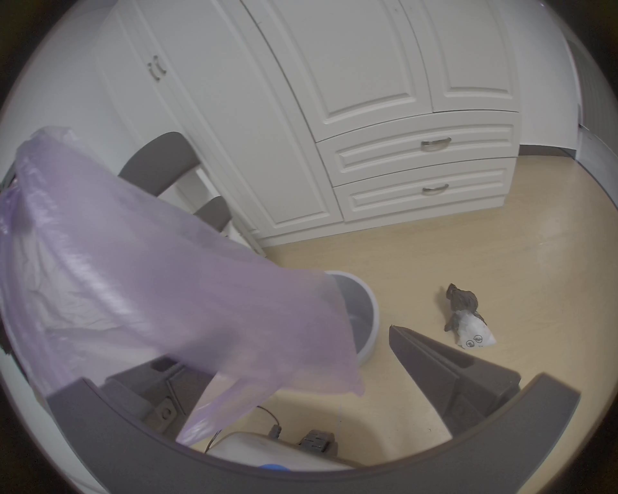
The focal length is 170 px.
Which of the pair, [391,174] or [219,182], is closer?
[391,174]

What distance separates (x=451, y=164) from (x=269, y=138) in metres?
0.660

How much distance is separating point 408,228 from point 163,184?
1056 mm

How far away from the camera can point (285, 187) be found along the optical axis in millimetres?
664

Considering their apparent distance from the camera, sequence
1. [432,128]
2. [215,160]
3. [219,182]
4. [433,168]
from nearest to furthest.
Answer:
[432,128] < [433,168] < [215,160] < [219,182]

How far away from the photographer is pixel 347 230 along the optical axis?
2.643 ft

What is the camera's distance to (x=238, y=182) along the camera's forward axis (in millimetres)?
671

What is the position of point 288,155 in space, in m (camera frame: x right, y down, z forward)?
(-0.074, -0.334, 0.557)

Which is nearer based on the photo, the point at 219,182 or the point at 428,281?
the point at 428,281

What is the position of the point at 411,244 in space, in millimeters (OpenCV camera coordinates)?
(416, -11, 619)

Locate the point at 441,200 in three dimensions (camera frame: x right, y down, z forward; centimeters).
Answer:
(54.6, -19.4, 56.8)

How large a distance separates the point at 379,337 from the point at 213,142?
91.4cm

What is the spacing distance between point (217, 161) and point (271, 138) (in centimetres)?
26.5

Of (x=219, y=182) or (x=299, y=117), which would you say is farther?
(x=219, y=182)

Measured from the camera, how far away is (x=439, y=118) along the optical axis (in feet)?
1.166

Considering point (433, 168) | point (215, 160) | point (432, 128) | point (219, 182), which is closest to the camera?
point (432, 128)

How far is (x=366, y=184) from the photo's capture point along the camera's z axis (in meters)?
0.594

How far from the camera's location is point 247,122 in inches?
18.66

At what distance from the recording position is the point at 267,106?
16.92 inches

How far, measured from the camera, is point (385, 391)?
33.9 cm

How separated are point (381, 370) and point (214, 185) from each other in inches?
37.90

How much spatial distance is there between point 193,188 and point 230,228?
0.524 meters

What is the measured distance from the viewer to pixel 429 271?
0.513m
